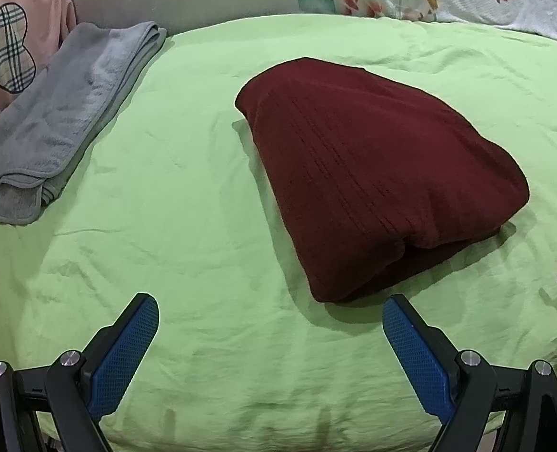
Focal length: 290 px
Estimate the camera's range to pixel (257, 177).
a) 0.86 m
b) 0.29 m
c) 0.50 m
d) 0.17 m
b
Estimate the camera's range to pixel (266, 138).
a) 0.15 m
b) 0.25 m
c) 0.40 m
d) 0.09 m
b
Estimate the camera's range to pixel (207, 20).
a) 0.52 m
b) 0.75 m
a
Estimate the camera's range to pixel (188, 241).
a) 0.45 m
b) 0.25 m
b
